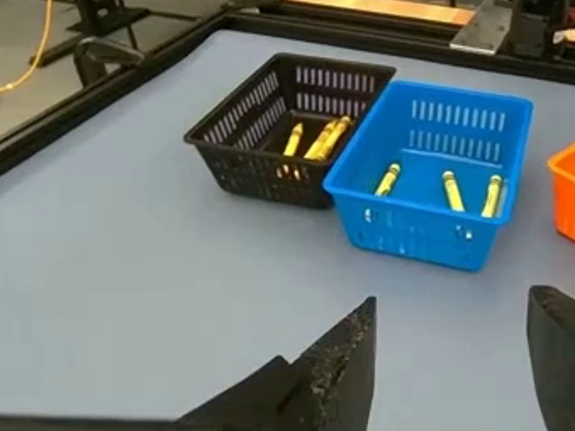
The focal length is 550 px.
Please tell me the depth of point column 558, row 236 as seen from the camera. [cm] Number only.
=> 35.4
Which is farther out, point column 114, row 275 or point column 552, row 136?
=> point column 552, row 136
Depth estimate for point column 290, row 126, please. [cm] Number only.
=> 49.6
